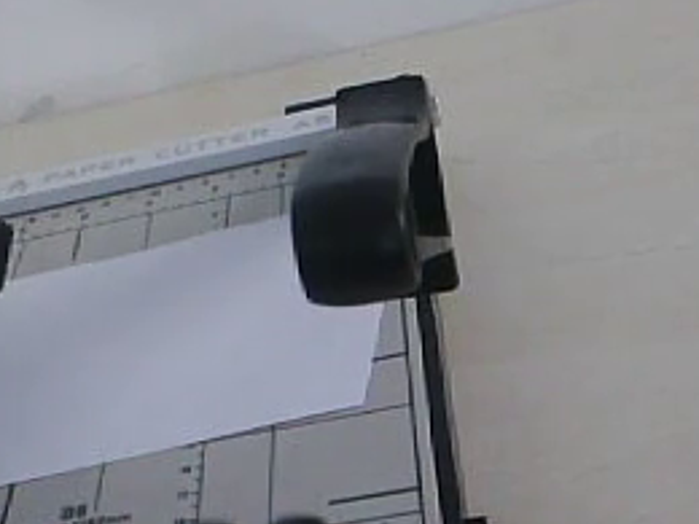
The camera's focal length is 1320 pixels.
**Question:** What's the z-distance of the spot at pixel (606,331) from the camera, in cm? No need to be exact. Reply in plain English.
**Answer:** Close to 44 cm.

**Question:** If you measured straight from the spot at pixel (665,44) to the spot at pixel (447,256) with a ruler, what would you get, in cm? No need to be exact. Reply in plain English.
**Answer:** It's about 21 cm.

**Question:** Is the spot at pixel (157,493) located more distant from the camera compared to the spot at pixel (342,256)? (Y/N)
**Answer:** Y

**Question:** Compare the depth of the spot at pixel (668,20) and the spot at pixel (447,256). Which is farther? Reply in plain English.
**Answer:** It would be the spot at pixel (668,20).

